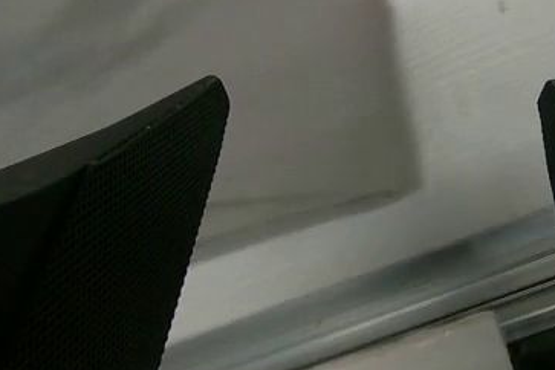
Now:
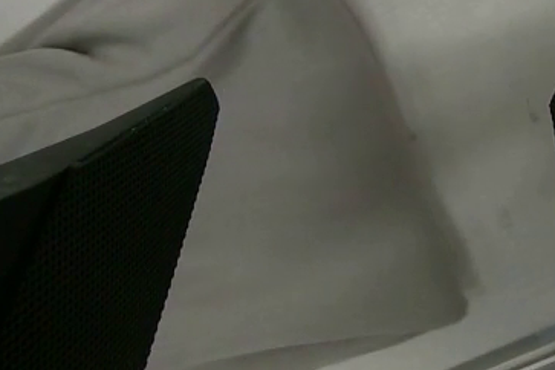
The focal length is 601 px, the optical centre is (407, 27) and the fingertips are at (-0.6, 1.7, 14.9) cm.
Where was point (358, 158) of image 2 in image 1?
[338, 20]
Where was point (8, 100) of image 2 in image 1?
out of view
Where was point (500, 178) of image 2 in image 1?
[465, 62]
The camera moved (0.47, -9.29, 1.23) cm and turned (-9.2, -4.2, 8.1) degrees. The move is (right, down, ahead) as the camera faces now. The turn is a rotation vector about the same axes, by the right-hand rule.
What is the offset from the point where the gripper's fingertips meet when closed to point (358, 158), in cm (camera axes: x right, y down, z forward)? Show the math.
Match in image 1: (338, 20)
Lens distortion: small
With the camera's turn undone = (338, 20) rotated by (9.2, 4.2, -8.1) degrees = (374, -70)
Shift in y = -70 − 158 = -228 px
Pixels from centre = -70 − 27 = -97 px
Depth = (focal length × move down − pixels from centre × move ahead) / shift = (601 × (-9.29) − (-97) × 1.23) / (-228) = (-5583.29 − (-119.31)) / (-228) = -5463.98 / (-228) = 24.0 cm
Right of the camera = (x − centre x) × depth / focal length = (358 − 407) × 24.0 / 601 = -2.0 cm
Down from the camera = (y − centre y) × depth / focal length = (158 − 27) × 24.0 / 601 = 5.2 cm
From the fingertips = (right, down, depth) − fingertips = (-2.0, 5.2, 24.0) − (-0.6, 1.7, 14.9) = (-1.4, 3.5, 9.1) cm
Is that point where the fingertips would close? no
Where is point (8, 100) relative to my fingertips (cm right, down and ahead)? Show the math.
Match in image 1: out of view, so can't triangulate
Estimated depth ≈ 24.2 cm
Right of the camera ≈ -16.3 cm
Down from the camera ≈ 3.0 cm
From the fingertips = (right, down, depth) − fingertips = (-16.3, 3.0, 24.2) − (-0.6, 1.7, 14.9) = (-15.7, 1.3, 9.3) cm
Is that point where the fingertips would close? no
